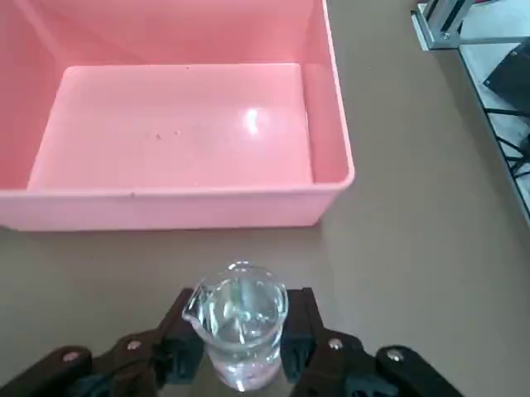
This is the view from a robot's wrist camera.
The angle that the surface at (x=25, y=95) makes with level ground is 88°.
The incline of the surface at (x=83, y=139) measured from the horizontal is 0°.
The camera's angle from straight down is 25°.
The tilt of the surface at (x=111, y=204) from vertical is 6°.
